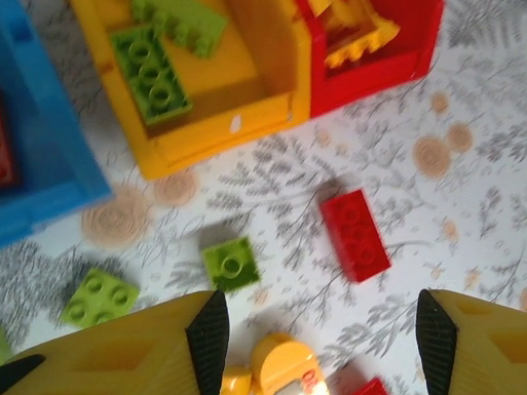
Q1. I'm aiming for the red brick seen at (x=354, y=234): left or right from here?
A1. right

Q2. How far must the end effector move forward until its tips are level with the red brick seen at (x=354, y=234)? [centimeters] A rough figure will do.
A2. 18

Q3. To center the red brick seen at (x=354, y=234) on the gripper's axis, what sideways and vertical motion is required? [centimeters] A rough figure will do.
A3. right 3 / down 11

